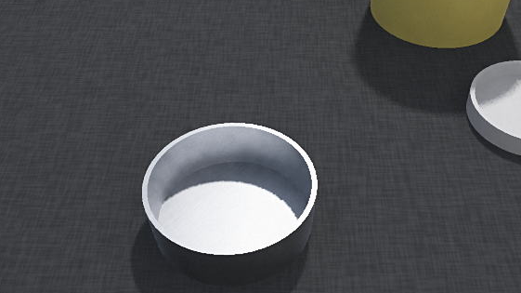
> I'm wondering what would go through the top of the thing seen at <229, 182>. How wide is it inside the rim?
7.4 centimetres
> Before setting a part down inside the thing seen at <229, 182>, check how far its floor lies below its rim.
2.4 centimetres
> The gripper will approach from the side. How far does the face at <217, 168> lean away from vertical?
88 degrees
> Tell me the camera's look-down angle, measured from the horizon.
45 degrees
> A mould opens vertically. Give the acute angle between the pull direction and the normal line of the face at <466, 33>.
88 degrees
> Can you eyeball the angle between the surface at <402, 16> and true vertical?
2 degrees
